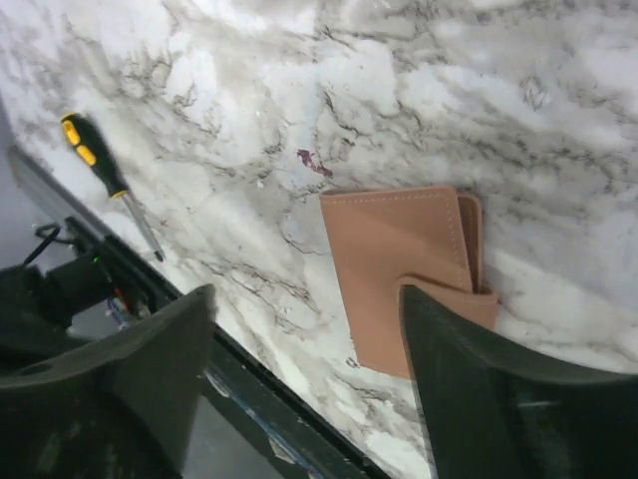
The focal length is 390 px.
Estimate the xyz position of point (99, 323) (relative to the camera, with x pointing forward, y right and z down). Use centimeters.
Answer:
(64.7, -37.3, 13.6)

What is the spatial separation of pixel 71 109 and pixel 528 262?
0.429 meters

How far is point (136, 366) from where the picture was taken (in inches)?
3.42

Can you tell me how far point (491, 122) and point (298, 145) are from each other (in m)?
0.102

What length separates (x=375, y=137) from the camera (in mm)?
181

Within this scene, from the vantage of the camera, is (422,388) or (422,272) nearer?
(422,388)

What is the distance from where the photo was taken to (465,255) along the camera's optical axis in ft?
0.517

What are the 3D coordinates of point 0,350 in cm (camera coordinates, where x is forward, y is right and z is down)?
(15.5, -12.9, 4.4)

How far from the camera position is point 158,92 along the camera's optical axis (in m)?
0.278

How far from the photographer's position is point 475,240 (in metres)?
0.163

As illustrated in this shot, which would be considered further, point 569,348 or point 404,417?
point 404,417

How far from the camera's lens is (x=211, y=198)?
288 mm

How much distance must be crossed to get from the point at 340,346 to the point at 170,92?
20.9 cm

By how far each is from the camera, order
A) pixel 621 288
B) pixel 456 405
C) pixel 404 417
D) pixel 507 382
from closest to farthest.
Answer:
pixel 507 382 < pixel 456 405 < pixel 621 288 < pixel 404 417

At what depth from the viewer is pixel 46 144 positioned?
1.558 ft

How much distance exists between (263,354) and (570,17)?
0.303 metres

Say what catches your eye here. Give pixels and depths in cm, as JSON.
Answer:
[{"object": "closed tan card holder", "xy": [399, 254], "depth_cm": 17.8}]

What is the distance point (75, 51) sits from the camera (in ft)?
1.087
